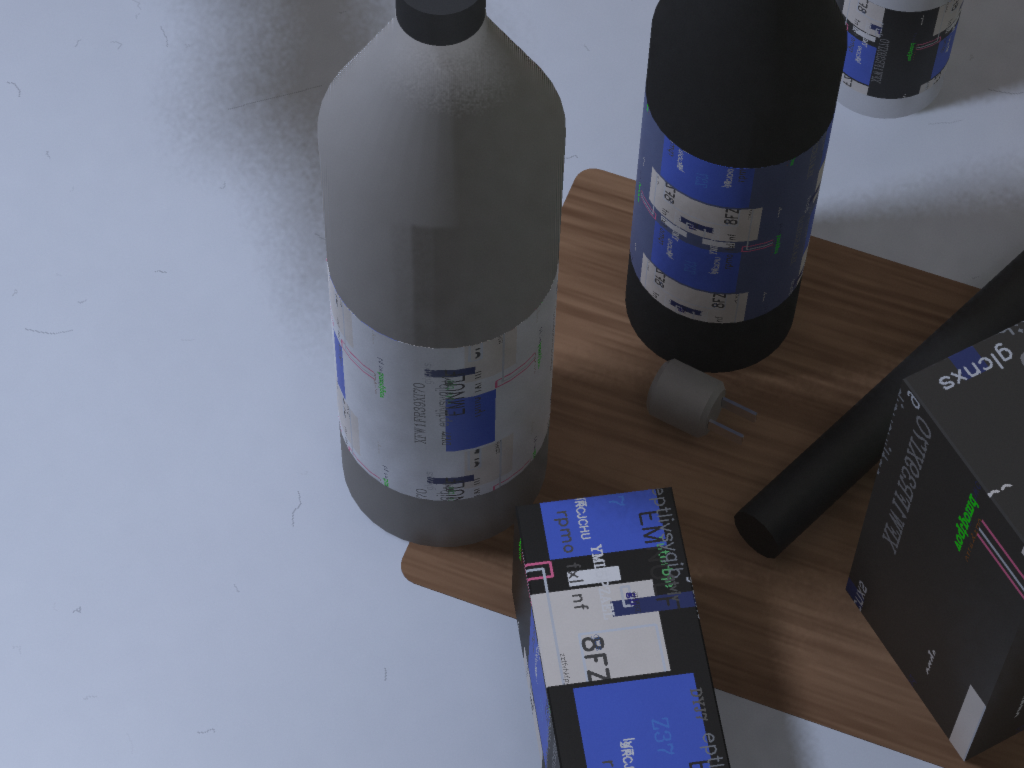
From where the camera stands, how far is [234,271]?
117.3cm

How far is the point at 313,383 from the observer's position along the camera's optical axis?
114.3cm

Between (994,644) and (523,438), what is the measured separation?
8.08 inches

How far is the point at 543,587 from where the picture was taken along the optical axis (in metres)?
1.009

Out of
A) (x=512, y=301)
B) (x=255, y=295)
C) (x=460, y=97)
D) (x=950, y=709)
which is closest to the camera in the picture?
(x=460, y=97)

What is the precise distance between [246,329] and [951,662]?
34.6 centimetres

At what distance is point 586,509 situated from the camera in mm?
1028

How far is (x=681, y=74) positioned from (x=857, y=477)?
208mm

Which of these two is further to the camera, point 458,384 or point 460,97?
point 458,384

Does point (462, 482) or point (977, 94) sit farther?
point (977, 94)

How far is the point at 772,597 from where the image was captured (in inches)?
42.94

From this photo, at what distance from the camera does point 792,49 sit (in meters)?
0.979

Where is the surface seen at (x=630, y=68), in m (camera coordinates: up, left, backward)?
(0.149, -0.056, -1.238)

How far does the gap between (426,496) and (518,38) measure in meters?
0.281

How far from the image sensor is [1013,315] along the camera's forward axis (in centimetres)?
114.1

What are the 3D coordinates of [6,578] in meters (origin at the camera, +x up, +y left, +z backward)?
(-0.081, 0.210, -1.090)

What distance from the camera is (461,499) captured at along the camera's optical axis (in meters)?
1.067

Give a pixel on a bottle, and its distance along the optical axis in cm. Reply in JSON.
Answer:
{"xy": [442, 270], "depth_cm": 92.6}
